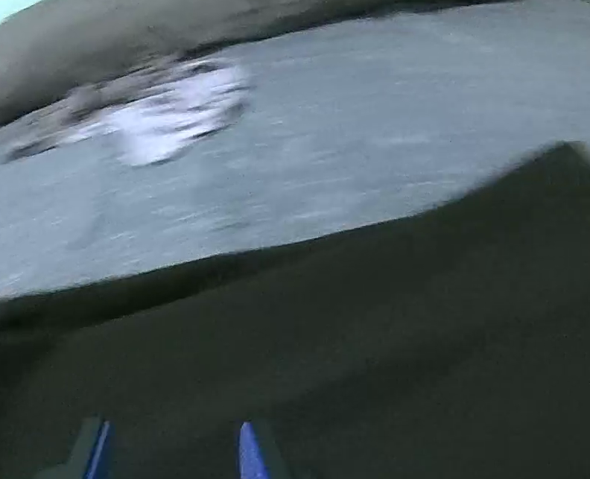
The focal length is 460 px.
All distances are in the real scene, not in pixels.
How far is it from pixel <61, 373> over to pixel <94, 182>? Say it as you would aloud. -> twenty-nine centimetres
How far is it from pixel <344, 127> over to pixel <313, 94>? Say it as you would aloud. -> ten centimetres
How far is it from pixel <65, 440> over to pixel <203, 235>? Say it as you would aloud. -> nineteen centimetres
Pixel <313, 94> — depth? Say it as you would aloud. -> fifty centimetres
How far back from the lens is pixel <344, 127>? Say it as you would aloud. -> forty-two centimetres
Estimate the camera's range to pixel <65, 440>. Say it as you would aloud. -> fifteen centimetres
Pixel <94, 182> is how far from the camera? Say it as you would aloud. -> forty-three centimetres
Which is further into the scene, pixel <272, 32> or pixel <203, 235>? -> pixel <272, 32>
